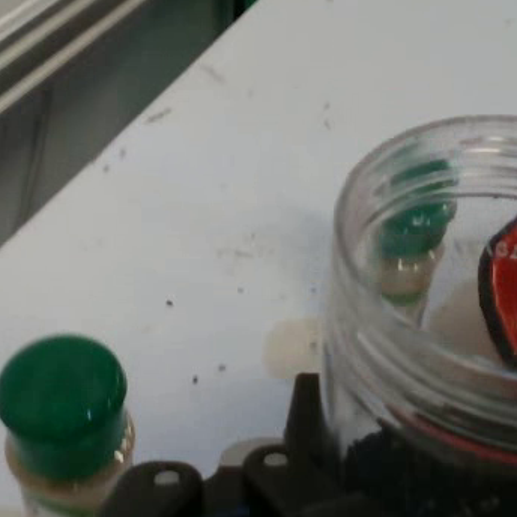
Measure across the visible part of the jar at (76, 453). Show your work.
Real span ≈ 3.6 cm
Opposite edges: (10, 465), (133, 444)
Apparent span = √((133 − 10)² + (465 − 444)²) = 125 px
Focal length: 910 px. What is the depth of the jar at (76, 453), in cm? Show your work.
Distance from the camera = focal length × real span / apparent span = 910 × 3.6 / 125 = 26.2 cm
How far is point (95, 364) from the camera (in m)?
0.270
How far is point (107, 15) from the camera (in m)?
0.718
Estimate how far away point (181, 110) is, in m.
0.543
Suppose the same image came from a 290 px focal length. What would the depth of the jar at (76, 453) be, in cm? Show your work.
Distance from the camera = focal length × real span / apparent span = 290 × 3.6 / 125 = 8.4 cm
